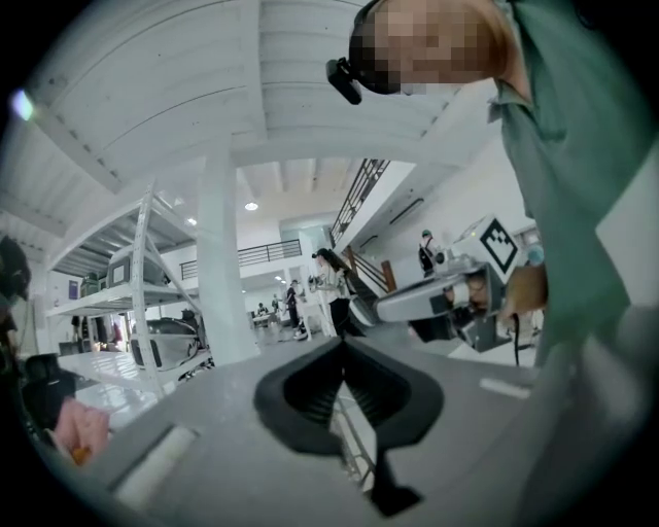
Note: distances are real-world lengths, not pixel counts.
The straight-line distance between the spot at pixel (234, 152) and the spot at pixel (383, 197) is 285 cm.
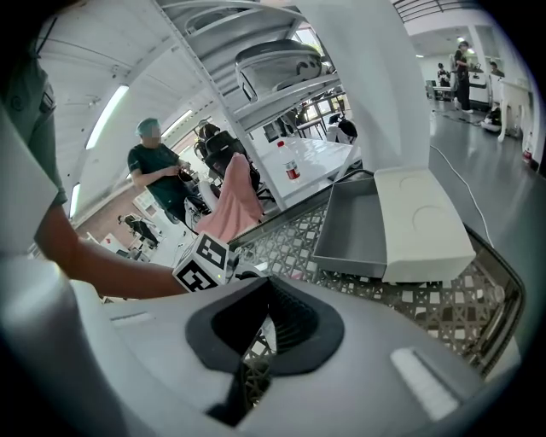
The straight-line distance between the spot at pixel (235, 212) and the spot at pixel (319, 238) is 92 cm.
